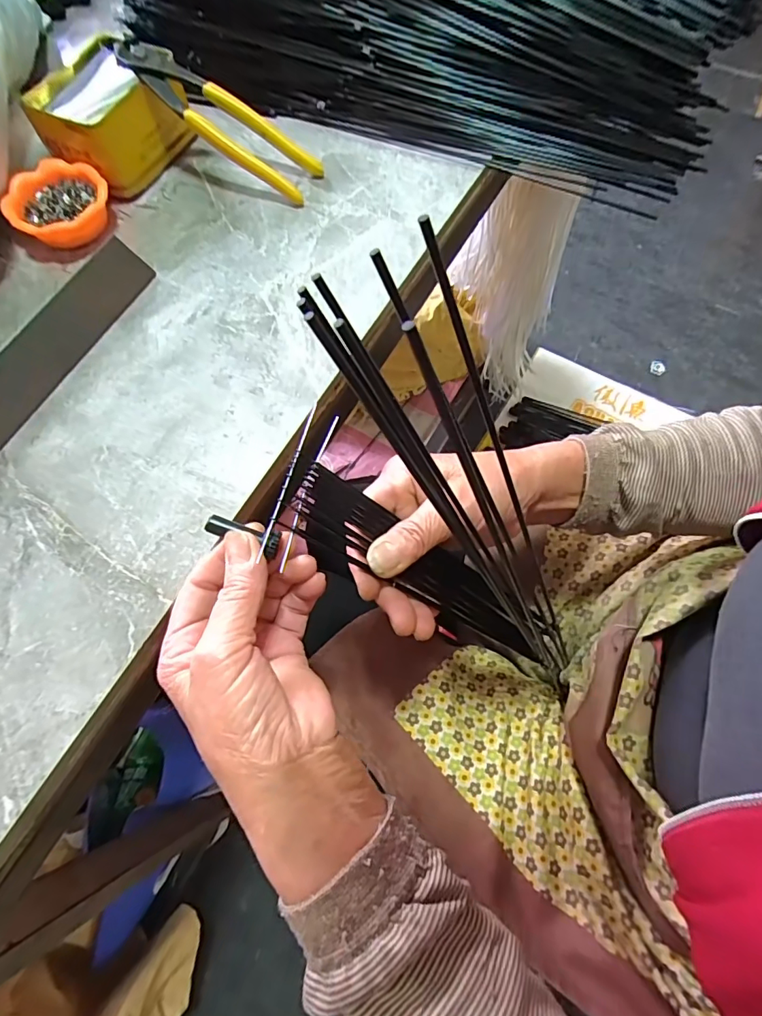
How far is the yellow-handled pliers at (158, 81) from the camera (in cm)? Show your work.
Edge pixels: (113, 51), (299, 191)
Physical size parallel to the image plane ~ 18.7 cm
Size in pixels = sqrt((299 - 113)**2 + (191 - 51)**2) = 233 px
Focal length ~ 490 px
Distance from the camera = focal length * physical size / size in pixels = 490 * 18.7 / 233 = 39.3 cm
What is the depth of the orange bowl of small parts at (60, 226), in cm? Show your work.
Edge pixels: (0, 203), (108, 203)
Physical size parallel to the image plane ~ 8.7 cm
Size in pixels = 108 - 0 = 108 px
Distance from the camera = focal length * physical size / size in pixels = 490 * 8.7 / 108 = 39.5 cm
